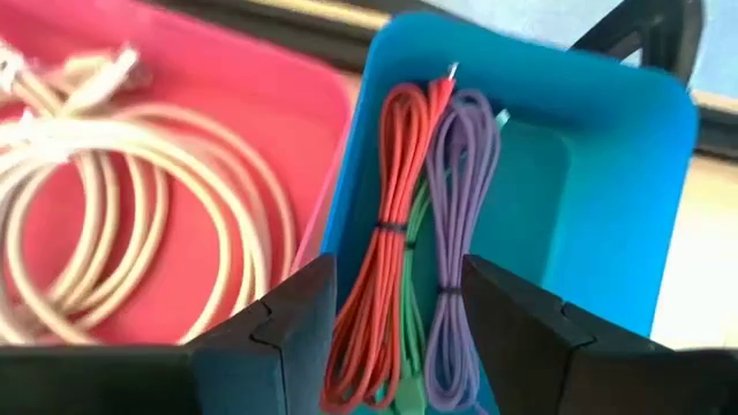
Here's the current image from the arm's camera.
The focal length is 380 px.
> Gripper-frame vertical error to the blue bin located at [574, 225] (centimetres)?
down 2.2
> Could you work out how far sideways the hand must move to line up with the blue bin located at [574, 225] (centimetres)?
right 9.7
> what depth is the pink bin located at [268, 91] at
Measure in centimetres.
19.6
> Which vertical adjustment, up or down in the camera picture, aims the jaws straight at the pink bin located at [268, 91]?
up
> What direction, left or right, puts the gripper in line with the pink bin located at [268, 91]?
left
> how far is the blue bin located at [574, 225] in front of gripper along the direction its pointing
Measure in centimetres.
8.3
